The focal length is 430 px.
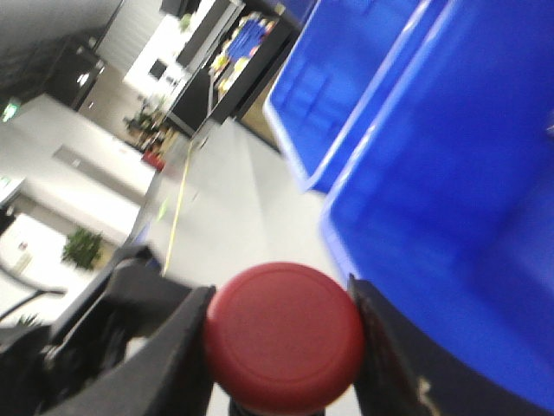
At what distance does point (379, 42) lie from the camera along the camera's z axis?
775 millimetres

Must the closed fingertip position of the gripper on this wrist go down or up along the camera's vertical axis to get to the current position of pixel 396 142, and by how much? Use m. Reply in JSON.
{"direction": "up", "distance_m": 0.077}

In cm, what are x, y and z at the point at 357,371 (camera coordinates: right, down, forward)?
(1.8, 3.7, 9.2)

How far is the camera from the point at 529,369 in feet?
0.973

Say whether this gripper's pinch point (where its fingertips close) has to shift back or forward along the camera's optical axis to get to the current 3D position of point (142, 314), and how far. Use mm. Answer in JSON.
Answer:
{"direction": "forward", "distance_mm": 57}

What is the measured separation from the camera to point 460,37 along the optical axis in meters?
0.321

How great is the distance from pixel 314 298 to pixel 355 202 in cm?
27.2

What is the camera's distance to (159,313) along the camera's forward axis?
170mm

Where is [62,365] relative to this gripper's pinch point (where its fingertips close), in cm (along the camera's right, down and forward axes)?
(-8.3, 3.1, 4.5)

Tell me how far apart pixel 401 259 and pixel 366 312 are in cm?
28.1

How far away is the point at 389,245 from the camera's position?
0.372 m

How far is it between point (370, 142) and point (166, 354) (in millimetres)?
293

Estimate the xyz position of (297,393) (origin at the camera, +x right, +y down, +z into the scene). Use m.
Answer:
(0.005, 0.039, 0.086)

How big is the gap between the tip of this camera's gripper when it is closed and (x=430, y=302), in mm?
225

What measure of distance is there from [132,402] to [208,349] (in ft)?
0.091

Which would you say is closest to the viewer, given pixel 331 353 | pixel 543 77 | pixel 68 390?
pixel 331 353

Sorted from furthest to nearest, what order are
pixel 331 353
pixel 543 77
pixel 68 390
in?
pixel 543 77, pixel 68 390, pixel 331 353

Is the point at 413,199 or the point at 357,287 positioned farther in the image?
the point at 413,199

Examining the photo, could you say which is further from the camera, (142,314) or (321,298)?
(142,314)

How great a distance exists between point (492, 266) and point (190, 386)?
36.8 cm

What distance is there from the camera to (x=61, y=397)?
0.507ft

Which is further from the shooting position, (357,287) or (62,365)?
(62,365)

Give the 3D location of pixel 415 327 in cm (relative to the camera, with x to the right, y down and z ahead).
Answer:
(2.9, 2.6, 8.8)

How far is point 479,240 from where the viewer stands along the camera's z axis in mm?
398

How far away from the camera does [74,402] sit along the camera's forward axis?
2.59 inches

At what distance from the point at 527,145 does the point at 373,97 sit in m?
0.135

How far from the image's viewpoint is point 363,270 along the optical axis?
294 millimetres
